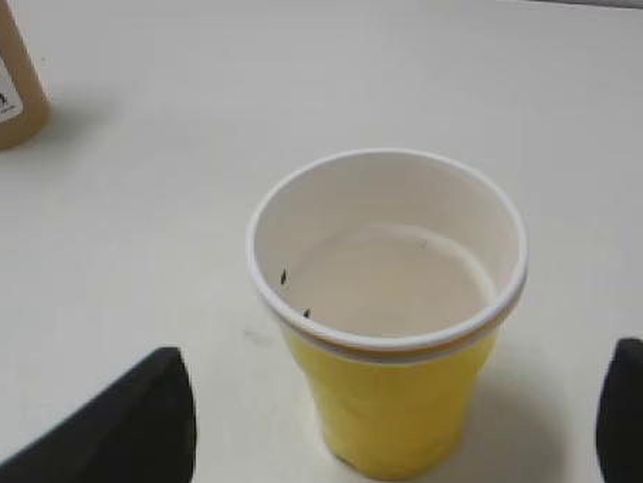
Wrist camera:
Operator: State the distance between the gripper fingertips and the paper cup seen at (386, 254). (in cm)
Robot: 8.8 cm
